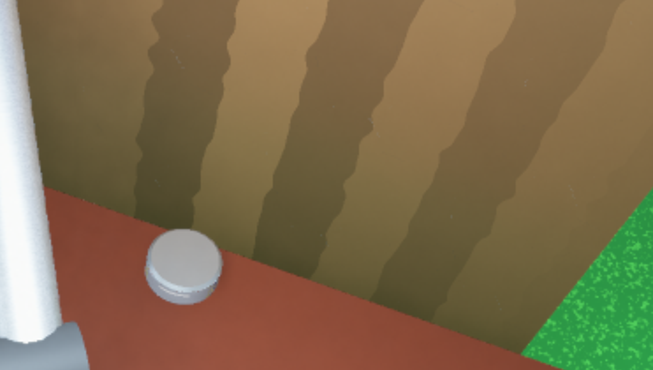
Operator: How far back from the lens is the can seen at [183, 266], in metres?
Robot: 1.192 m.
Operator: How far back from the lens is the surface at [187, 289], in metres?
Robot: About 1.178 m.
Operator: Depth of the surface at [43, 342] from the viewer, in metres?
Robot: 0.744 m or so.
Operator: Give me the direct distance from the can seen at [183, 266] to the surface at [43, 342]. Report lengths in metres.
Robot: Around 0.451 m.
